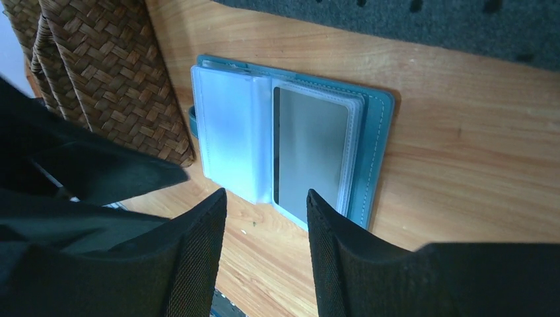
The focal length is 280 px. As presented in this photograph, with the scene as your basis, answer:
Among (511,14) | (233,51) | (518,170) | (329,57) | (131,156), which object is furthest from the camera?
(233,51)

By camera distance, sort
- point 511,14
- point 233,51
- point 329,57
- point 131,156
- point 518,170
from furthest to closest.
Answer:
point 233,51 > point 131,156 > point 329,57 > point 518,170 > point 511,14

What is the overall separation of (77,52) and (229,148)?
0.145 meters

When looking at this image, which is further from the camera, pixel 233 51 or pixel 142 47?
pixel 142 47

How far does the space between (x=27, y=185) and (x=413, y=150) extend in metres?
0.212

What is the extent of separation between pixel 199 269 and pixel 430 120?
112 millimetres

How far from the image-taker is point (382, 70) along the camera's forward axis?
131mm

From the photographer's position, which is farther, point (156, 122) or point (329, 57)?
point (156, 122)

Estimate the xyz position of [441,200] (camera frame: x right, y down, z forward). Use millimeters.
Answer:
(77, 20, 132)

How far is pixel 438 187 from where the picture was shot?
131 mm

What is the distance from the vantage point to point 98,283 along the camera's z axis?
4.7 centimetres

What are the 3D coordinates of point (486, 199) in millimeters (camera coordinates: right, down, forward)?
(88, 18, 119)

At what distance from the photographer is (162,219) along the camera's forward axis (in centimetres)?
15.0

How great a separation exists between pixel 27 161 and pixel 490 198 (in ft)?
0.780

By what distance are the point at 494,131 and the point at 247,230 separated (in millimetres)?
211

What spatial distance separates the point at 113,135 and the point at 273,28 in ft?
0.542

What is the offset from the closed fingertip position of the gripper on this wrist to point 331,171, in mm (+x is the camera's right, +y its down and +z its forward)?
(36, -12, 9)

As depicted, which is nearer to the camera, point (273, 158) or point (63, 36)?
point (273, 158)

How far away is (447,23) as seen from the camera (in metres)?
0.086

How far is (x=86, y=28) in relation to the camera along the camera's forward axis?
225 millimetres

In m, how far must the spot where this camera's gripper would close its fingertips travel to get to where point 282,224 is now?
0.086

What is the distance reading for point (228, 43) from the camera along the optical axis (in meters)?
0.198

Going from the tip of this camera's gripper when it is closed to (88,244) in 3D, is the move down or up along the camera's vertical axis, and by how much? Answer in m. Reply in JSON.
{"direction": "down", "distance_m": 0.025}

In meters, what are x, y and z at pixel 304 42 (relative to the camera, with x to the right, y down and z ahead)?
(0.015, -0.063, 0.155)

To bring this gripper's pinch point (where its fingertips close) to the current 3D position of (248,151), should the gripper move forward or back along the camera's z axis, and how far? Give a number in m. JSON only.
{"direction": "forward", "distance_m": 0.051}

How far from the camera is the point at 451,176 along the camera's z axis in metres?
0.125

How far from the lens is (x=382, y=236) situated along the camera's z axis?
162 mm
